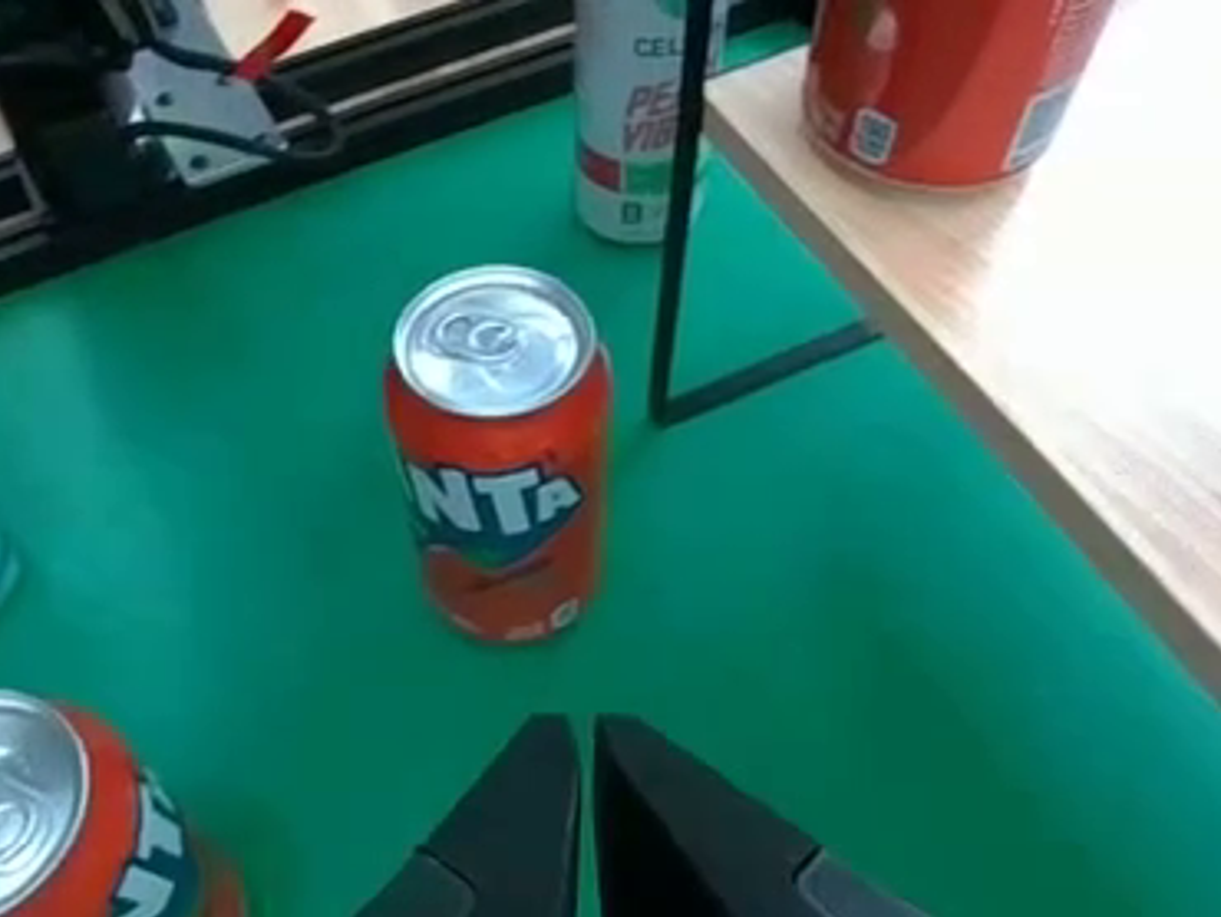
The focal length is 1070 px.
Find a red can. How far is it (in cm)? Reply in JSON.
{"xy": [938, 94], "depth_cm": 24.4}
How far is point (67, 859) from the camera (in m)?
0.225
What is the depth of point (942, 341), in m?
0.249
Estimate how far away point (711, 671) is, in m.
0.370
